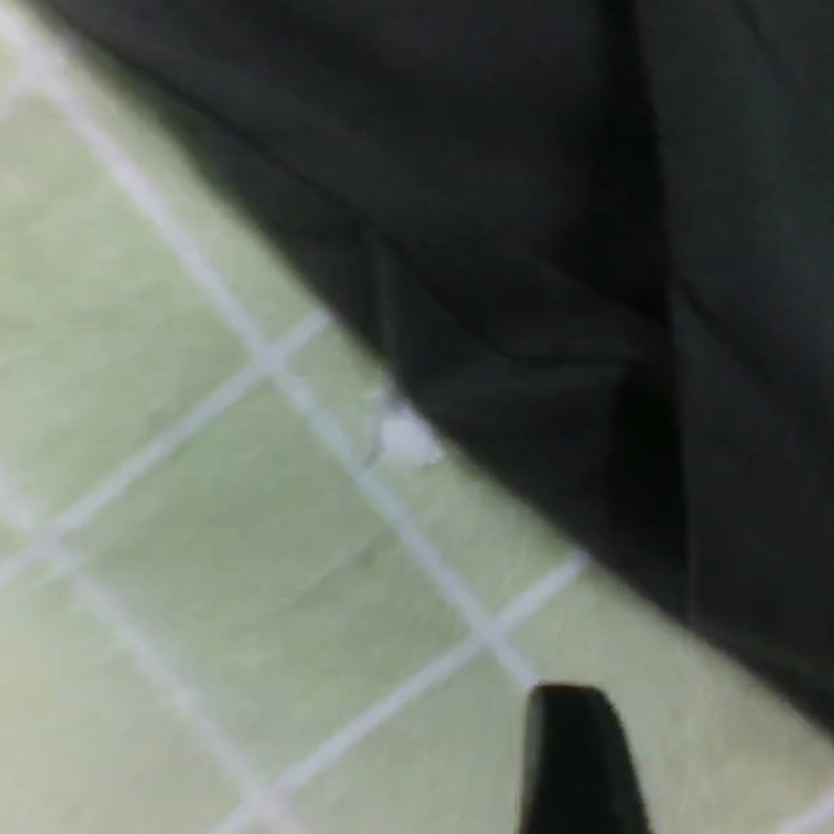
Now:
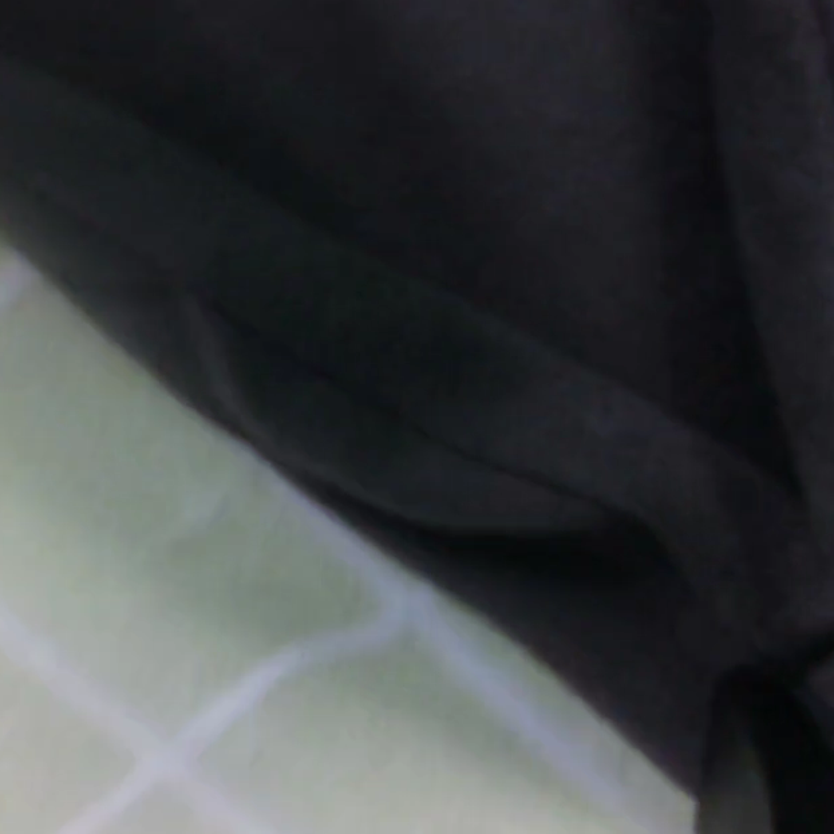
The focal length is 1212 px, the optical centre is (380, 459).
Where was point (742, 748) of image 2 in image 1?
on the gripper
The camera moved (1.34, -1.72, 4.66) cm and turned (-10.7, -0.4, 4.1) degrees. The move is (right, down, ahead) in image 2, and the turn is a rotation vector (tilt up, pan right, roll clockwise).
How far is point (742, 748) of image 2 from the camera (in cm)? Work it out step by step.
Same point in image 1: it moves with the camera, so can't triangulate
Depth ≈ 9.9 cm
